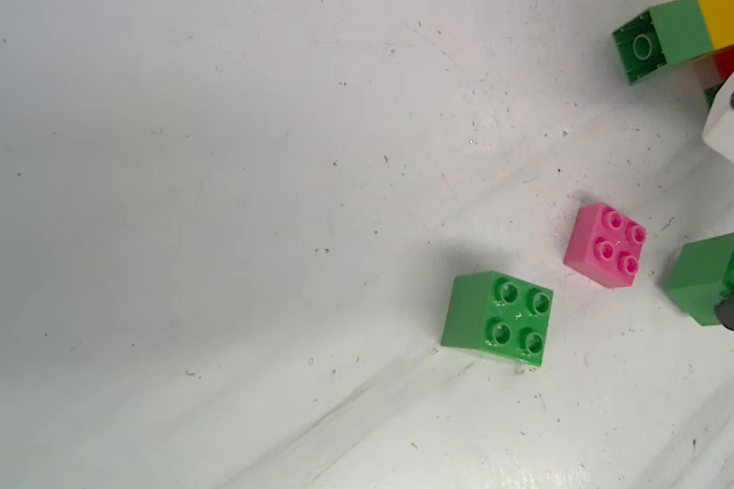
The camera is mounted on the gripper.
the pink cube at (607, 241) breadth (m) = 0.036
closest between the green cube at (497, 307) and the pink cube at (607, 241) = green cube
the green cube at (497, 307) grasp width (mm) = 44
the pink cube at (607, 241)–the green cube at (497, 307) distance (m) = 0.079
